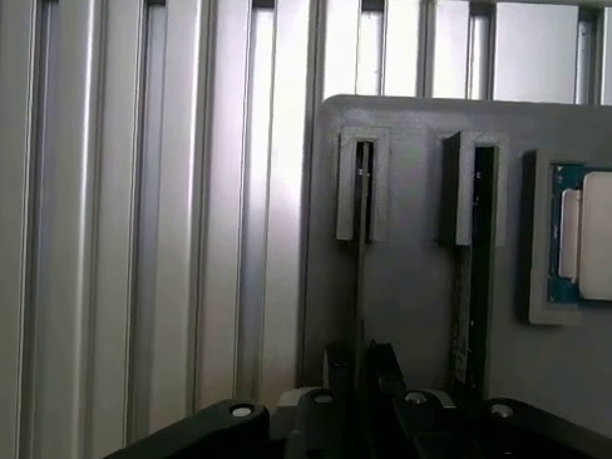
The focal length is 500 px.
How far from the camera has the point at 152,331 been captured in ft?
0.614

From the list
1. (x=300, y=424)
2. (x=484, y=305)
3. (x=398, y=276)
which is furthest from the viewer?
(x=398, y=276)

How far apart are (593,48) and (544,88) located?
0.083ft

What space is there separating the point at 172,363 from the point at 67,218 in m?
0.066

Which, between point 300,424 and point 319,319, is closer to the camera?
point 300,424

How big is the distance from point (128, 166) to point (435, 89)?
0.383 ft

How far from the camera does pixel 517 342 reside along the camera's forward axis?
0.171 meters

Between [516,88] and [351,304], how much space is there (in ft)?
0.322

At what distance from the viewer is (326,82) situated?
0.589 feet

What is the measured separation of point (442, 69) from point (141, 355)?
0.154m

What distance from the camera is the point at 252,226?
0.184 m

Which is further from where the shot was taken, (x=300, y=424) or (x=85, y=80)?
(x=85, y=80)

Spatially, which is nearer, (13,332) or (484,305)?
(484,305)

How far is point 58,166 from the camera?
0.606 feet

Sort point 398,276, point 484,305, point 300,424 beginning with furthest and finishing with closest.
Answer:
point 398,276 → point 484,305 → point 300,424

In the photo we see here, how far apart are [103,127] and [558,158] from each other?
16.1 centimetres

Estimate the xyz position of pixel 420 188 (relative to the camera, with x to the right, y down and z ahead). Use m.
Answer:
(0.040, -0.014, 0.171)

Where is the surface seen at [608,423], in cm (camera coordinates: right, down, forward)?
(10.6, 6.8, 17.1)

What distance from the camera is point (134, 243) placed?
0.606 feet

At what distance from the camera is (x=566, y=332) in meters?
0.171

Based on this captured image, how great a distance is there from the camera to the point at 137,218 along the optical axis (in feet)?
0.608

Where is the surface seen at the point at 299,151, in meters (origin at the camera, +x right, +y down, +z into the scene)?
(-0.002, -0.029, 0.181)

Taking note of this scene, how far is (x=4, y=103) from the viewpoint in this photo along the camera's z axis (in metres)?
0.185
